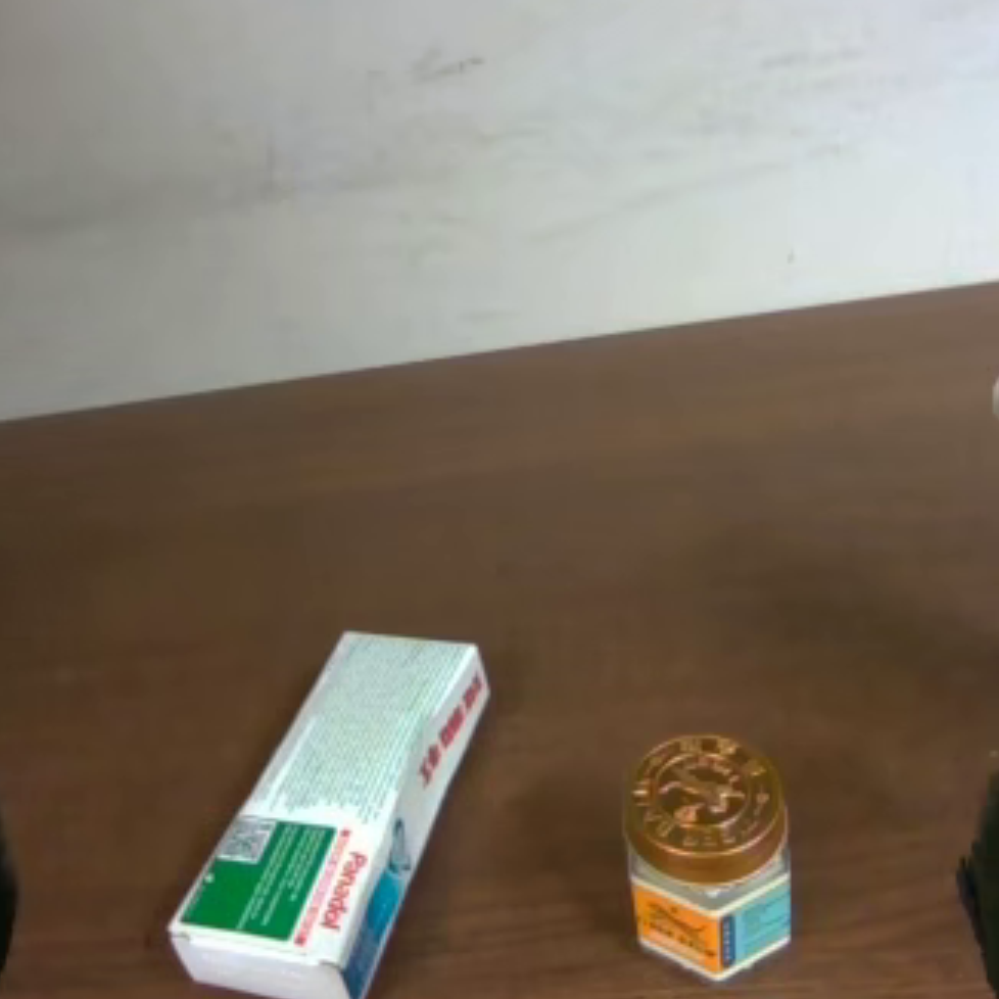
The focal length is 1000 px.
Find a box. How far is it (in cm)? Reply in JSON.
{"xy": [283, 923], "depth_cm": 25.2}
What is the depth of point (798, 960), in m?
0.25
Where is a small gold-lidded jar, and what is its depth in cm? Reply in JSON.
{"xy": [703, 792], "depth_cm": 24.2}
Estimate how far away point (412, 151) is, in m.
0.57
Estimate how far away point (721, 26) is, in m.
0.54
